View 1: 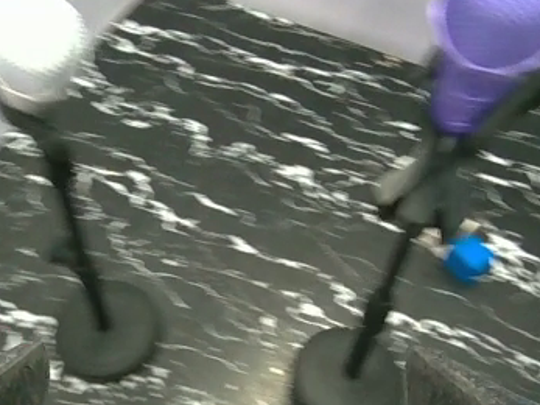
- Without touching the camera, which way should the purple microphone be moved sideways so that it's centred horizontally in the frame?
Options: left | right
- left
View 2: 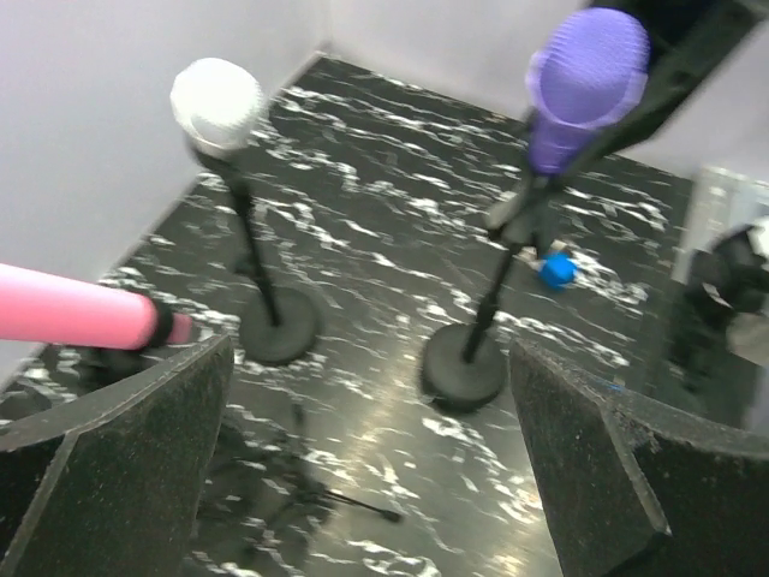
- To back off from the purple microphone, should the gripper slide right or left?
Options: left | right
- left
